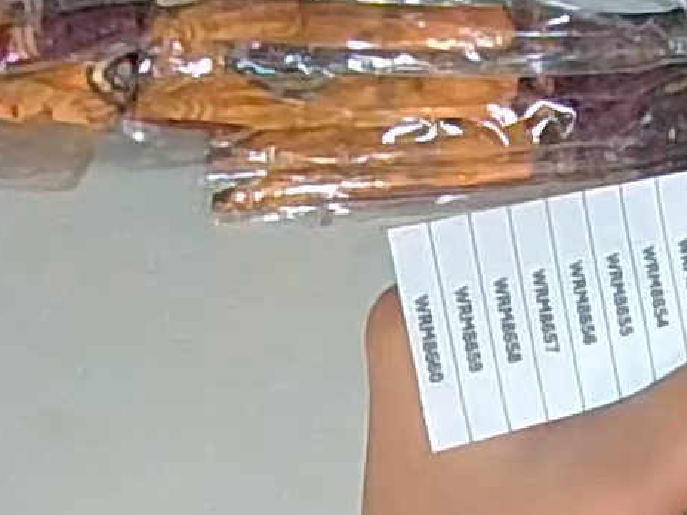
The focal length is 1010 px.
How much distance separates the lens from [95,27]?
1.329ft

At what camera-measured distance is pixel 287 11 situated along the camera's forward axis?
1.186ft

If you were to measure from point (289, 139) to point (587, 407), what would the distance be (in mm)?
219

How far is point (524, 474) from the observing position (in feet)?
0.644

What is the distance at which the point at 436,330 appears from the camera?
0.643 feet

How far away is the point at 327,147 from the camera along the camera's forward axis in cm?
39.4

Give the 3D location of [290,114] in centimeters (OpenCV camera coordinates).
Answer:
(-1.5, -5.1, 38.4)

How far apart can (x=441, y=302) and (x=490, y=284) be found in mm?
10

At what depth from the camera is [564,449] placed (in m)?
0.196

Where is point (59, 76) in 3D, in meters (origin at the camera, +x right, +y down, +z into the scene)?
(-0.098, -0.067, 0.429)

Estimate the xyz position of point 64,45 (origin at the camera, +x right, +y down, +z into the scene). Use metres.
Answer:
(-0.093, -0.076, 0.412)

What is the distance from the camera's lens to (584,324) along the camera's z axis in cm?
19.9

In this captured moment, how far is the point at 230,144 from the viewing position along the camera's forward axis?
1.313 ft

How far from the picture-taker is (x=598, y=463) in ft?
0.622
